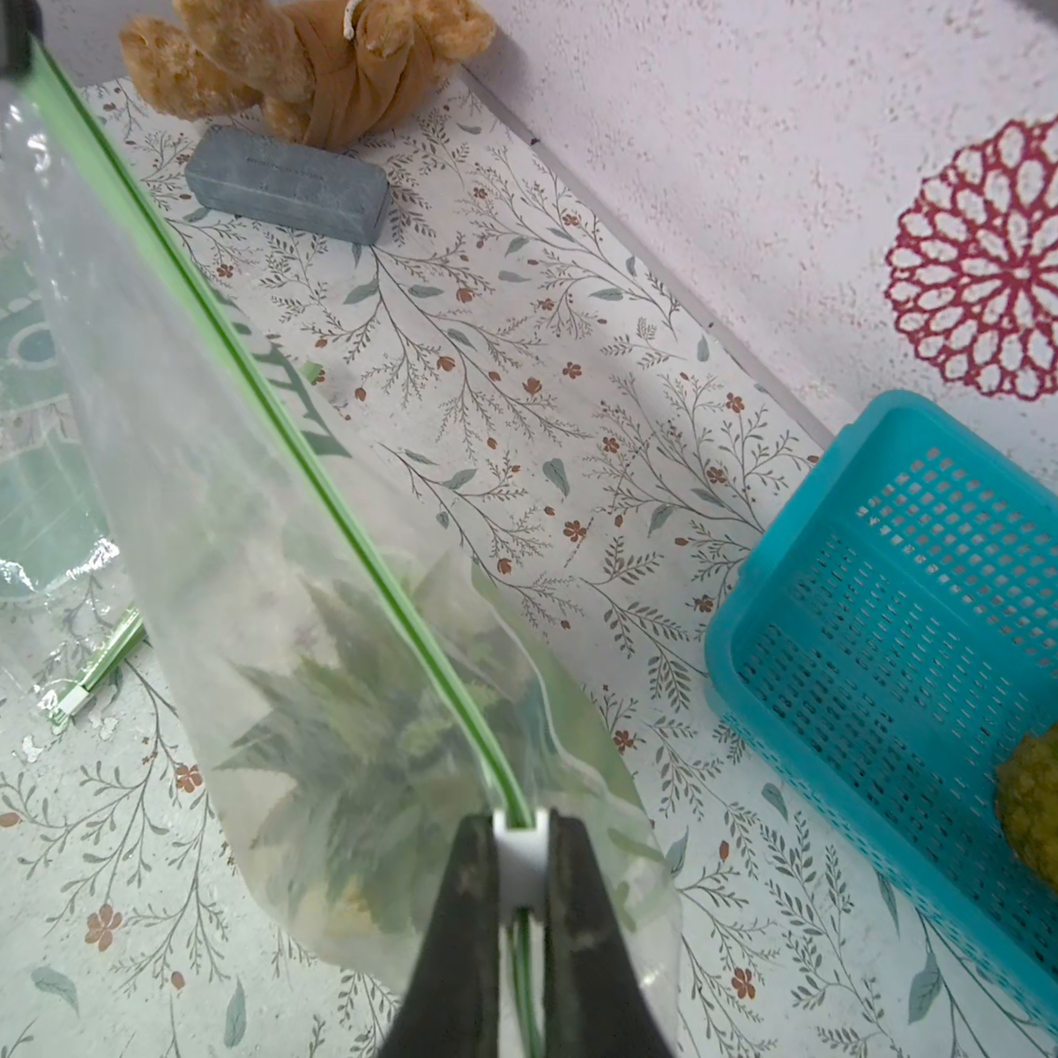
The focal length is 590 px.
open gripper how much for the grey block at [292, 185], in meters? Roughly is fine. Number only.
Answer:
0.07
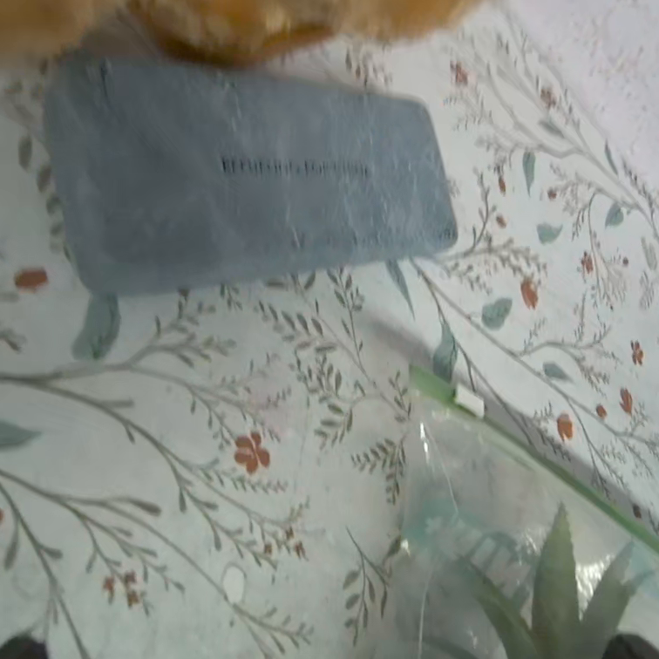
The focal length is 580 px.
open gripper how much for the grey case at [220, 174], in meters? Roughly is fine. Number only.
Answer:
0.07
